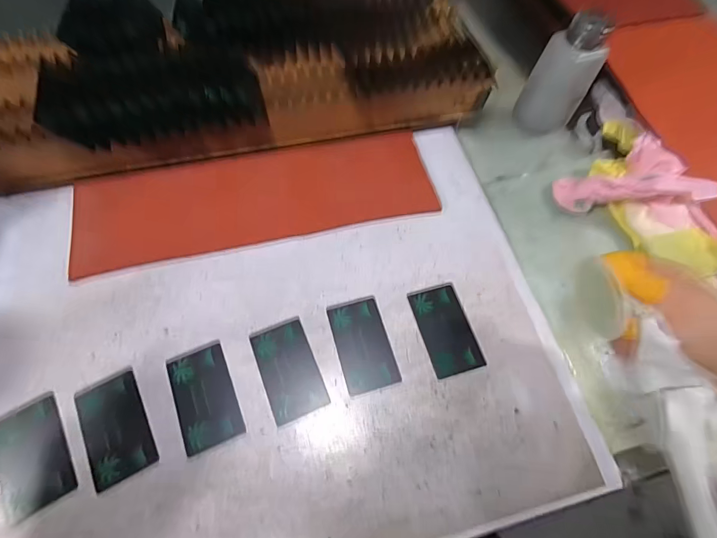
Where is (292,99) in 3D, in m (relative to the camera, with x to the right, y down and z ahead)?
(-0.069, -0.177, 0.390)

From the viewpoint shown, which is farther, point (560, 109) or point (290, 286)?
point (560, 109)

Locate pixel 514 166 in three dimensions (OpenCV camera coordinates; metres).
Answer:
(0.195, -0.129, 0.467)

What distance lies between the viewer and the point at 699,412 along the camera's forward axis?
0.749ft

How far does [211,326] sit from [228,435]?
98mm

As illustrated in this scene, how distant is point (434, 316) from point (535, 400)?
0.368 feet

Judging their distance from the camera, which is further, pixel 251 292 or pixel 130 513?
pixel 251 292

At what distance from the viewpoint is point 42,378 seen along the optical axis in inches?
13.01

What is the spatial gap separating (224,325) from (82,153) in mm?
220

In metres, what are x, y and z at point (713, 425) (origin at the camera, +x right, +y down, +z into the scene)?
(0.217, 0.096, 0.228)

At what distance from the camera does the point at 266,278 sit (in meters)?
0.377

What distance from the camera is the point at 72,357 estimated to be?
0.335 meters

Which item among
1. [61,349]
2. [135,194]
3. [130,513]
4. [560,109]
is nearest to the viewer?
[130,513]

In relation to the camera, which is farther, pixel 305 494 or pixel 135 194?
pixel 135 194

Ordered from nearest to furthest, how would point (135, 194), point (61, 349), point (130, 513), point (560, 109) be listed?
point (130, 513)
point (61, 349)
point (135, 194)
point (560, 109)

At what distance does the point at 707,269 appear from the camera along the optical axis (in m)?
0.378

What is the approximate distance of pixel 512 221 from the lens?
41.4 centimetres

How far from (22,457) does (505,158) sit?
56.7 cm

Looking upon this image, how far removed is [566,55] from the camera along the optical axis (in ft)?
1.308

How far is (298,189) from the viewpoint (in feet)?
1.476

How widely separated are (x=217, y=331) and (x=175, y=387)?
0.192 feet

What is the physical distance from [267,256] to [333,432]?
0.185 metres

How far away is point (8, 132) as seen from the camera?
0.349m
